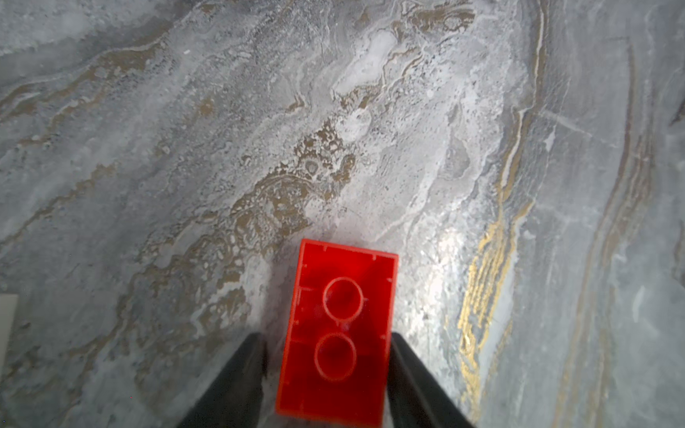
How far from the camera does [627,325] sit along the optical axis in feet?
0.378

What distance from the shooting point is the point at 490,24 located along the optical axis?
0.123 meters

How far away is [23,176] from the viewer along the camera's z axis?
0.314ft

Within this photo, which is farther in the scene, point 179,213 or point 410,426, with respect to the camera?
point 179,213

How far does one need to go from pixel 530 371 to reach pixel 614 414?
3.5 cm

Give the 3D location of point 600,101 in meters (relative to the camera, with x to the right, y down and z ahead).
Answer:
(0.117, -0.048, 0.124)

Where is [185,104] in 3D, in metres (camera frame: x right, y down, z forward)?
(-0.067, -0.044, 0.105)

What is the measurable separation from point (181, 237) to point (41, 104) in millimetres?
80

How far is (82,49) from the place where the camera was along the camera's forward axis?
0.103 meters

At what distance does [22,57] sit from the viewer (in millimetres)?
100

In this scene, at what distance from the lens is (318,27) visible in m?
0.114

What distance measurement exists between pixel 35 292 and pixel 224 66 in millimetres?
110

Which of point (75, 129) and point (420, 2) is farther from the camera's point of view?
point (420, 2)

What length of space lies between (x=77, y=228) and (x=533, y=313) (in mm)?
183

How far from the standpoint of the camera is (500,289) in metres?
0.111

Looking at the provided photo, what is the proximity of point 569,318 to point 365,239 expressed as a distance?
0.284 feet

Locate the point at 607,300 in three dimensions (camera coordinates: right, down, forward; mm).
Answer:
(107, 33, 116)

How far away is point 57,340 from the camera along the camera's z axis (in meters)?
0.092

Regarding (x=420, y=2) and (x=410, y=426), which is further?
(x=420, y=2)

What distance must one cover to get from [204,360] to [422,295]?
8.6 centimetres

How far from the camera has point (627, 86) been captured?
126 millimetres
